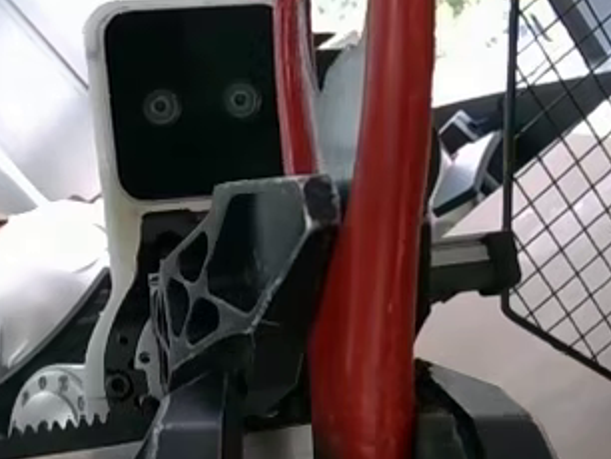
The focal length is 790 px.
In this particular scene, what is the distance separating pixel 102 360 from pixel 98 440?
45 mm

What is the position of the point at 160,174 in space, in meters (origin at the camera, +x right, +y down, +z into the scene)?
(-0.033, -0.012, 0.181)

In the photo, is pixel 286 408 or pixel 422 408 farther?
pixel 286 408

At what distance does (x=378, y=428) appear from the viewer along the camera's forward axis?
0.07 metres

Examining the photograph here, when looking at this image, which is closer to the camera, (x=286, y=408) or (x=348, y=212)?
(x=348, y=212)

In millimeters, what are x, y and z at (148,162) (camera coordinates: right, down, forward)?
(-36, -15, 181)

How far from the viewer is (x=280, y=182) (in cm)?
8.6

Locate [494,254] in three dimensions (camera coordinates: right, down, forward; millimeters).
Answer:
(31, 4, 134)

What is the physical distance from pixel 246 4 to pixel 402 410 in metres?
0.13

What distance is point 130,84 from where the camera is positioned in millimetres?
178

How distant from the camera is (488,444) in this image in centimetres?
7.1

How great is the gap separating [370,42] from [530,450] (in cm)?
4.1

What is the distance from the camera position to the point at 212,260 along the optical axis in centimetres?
10.4

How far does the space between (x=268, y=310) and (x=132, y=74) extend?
10.8 centimetres

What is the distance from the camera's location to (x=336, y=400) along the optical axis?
7.4 cm

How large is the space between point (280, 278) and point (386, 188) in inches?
0.63

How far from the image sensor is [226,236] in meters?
0.10

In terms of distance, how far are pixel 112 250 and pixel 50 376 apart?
0.409 ft

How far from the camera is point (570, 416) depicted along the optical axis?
0.36 metres

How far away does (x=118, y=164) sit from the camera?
0.18 meters
